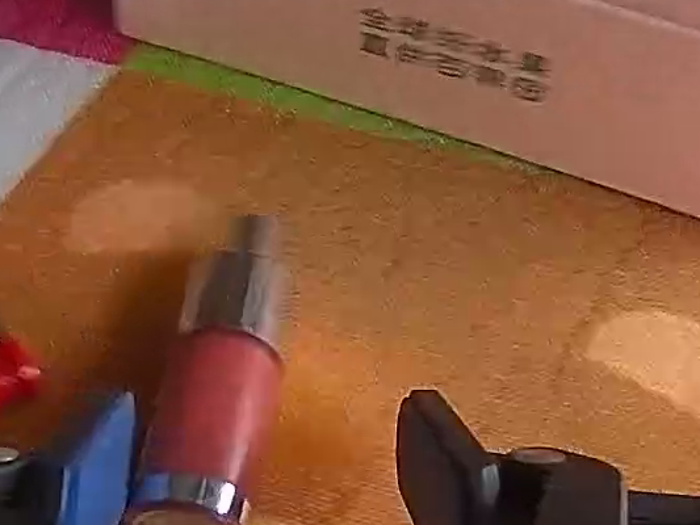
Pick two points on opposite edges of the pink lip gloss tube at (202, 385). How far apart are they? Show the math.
True size ≈ 1.9 cm
Opposite edges: (160, 376), (276, 401)
Size in the image = √((276 − 160)² + (401 − 376)²) = 119 px
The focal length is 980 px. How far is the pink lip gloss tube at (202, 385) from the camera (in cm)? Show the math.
Distance = focal length × true size ÷ size in the image = 980 × 1.9 ÷ 119 = 15.6 cm
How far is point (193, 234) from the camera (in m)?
0.217
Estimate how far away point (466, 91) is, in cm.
23.4
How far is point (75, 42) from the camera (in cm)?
27.7
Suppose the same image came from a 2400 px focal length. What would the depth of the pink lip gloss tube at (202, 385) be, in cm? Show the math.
Distance = focal length × true size ÷ size in the image = 2400 × 1.9 ÷ 119 = 38.3 cm
